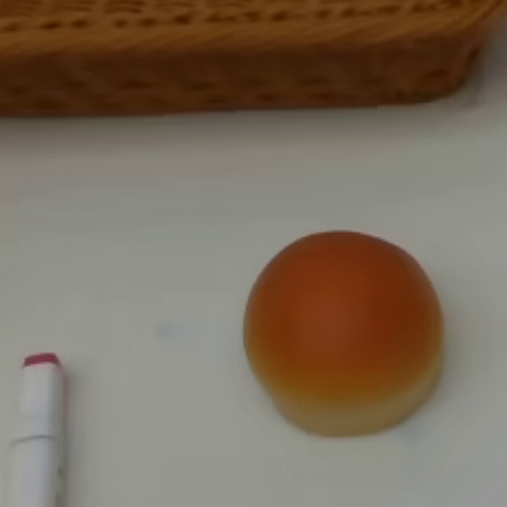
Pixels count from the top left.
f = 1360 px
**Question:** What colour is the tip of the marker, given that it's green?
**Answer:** Red

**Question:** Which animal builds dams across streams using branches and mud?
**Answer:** The beaver

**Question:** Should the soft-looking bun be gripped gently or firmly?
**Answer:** Gently

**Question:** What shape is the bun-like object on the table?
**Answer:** Round and domed

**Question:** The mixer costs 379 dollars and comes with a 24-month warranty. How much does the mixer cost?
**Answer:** 379 dollars

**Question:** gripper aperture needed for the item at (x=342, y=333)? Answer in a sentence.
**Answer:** It's about 6.2 cm across.

